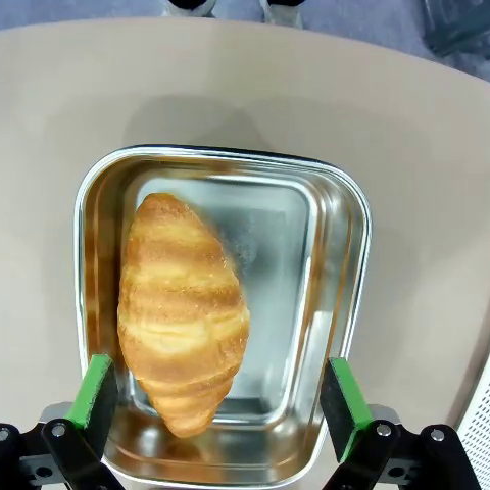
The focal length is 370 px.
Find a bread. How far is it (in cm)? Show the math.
Pixel: (183, 308)
Opposite edges: (118, 313), (249, 318)
Size in the image = √((249 - 118)² + (318 - 313)²) = 131 px
True size ≈ 6.6 cm
Distance from the camera = focal length × true size / size in the image = 370 × 6.6 / 131 = 18.6 cm
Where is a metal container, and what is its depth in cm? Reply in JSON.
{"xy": [289, 216], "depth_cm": 20.0}
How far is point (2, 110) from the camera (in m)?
0.18
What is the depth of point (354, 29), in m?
0.94
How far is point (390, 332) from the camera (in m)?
0.22
